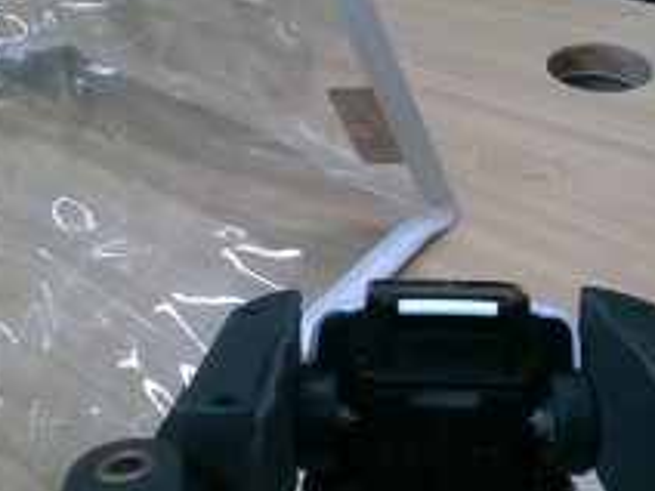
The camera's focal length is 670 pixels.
Q1. What's the depth of the spot at (50, 32) in this frame?
A. 34.0 centimetres
B. 51.5 centimetres
C. 22.4 centimetres
D. 78.0 centimetres
A1. A. 34.0 centimetres

Q2. What's the distance to the spot at (20, 233) from the camera position?
A. 53.8 centimetres
B. 26.0 centimetres
C. 111.2 centimetres
D. 229.8 centimetres
A2. B. 26.0 centimetres

Q3. Measure how far the spot at (44, 97) and the spot at (211, 217) are from each other.
A. 43.8 centimetres
B. 13.7 centimetres
C. 24.5 centimetres
A3. B. 13.7 centimetres

Q4. What margin of depth does the spot at (211, 217) have over the spot at (421, 134)?
A. 3.8 centimetres
B. 7.1 centimetres
A4. A. 3.8 centimetres

Q5. How far from the camera would you say the spot at (44, 97) is?
A. 20.8 centimetres
B. 33.8 centimetres
A5. B. 33.8 centimetres

Q6. From where this photo was taken, how far away is the spot at (208, 100)?
A. 32.3 centimetres
B. 21.8 centimetres
A6. A. 32.3 centimetres

